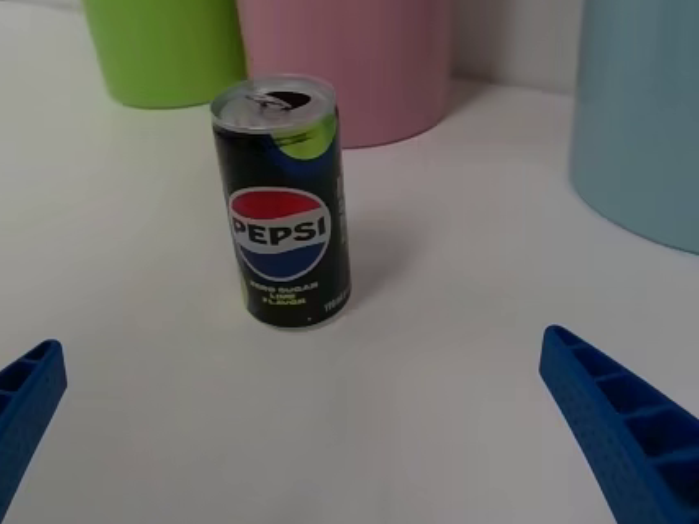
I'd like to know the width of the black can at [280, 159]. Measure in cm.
4.8

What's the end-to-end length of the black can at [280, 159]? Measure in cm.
11.2

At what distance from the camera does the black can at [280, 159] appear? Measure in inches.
9.7

